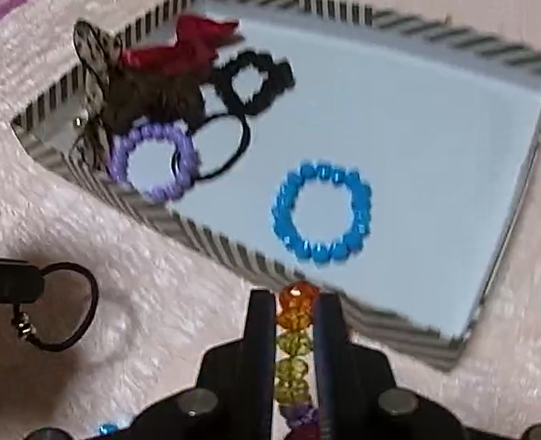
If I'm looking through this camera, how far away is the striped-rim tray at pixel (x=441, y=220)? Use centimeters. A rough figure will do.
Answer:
25 centimeters
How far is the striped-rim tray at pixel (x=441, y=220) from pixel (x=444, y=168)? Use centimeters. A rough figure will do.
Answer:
4 centimeters
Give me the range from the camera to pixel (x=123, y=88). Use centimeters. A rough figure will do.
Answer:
34 centimeters
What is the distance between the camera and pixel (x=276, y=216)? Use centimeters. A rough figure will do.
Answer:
27 centimeters
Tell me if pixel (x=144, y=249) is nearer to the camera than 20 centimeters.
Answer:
no
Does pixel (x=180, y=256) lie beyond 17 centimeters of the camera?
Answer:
yes
